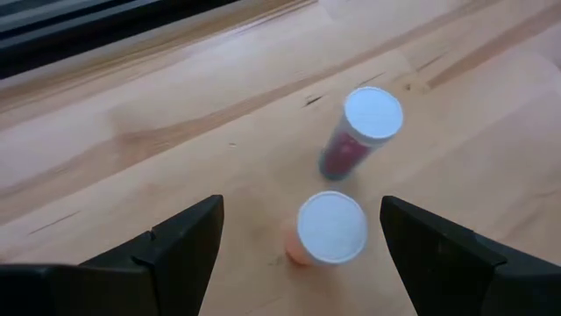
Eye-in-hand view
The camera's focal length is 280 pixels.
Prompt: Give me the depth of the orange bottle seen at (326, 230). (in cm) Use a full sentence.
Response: The camera depth at the orange bottle seen at (326, 230) is 10.2 cm.

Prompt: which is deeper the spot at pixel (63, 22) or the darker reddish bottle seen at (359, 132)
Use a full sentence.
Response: Between the spot at pixel (63, 22) and the darker reddish bottle seen at (359, 132), the one lying at greater depth is the spot at pixel (63, 22).

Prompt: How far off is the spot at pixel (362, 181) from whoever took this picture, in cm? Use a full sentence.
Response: Relative to the camera, the spot at pixel (362, 181) sits at a depth of 17.8 cm.

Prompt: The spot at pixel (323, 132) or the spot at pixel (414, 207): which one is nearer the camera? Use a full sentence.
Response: The spot at pixel (323, 132) and the spot at pixel (414, 207) differ in depth, and the closer of them is the spot at pixel (414, 207).

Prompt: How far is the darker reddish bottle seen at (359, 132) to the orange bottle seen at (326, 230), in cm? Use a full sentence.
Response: Measured in 3D, the distance from the darker reddish bottle seen at (359, 132) to the orange bottle seen at (326, 230) is 4.5 cm.

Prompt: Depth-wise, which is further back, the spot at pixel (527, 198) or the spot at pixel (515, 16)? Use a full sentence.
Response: Comparing how far the spot at pixel (527, 198) and the spot at pixel (515, 16) are from the camera, the farther is the spot at pixel (515, 16).

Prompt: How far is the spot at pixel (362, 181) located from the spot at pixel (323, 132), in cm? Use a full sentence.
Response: The 3D distance between the spot at pixel (362, 181) and the spot at pixel (323, 132) comes to 4.0 cm.

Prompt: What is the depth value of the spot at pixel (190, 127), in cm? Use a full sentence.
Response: The spot at pixel (190, 127) lies at roughly 18.1 cm from the camera.

